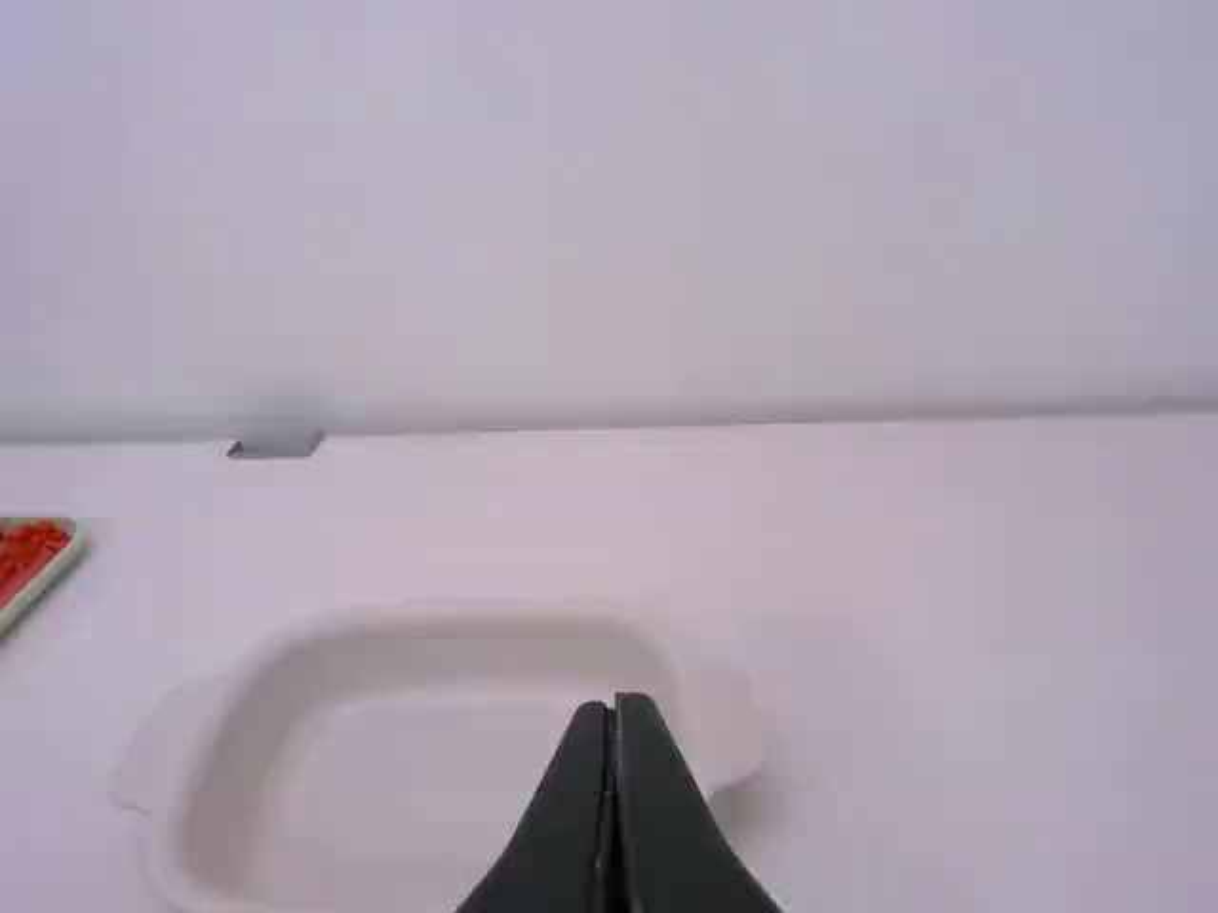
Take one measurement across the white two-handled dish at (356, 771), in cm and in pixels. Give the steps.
True size ≈ 20.3 cm
Edge pixels: (149, 872), (673, 635)
Size in the image = √((673 − 149)² + (872 − 635)²) = 575 px
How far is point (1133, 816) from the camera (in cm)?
29.1
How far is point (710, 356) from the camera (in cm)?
57.9
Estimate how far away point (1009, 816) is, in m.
0.292
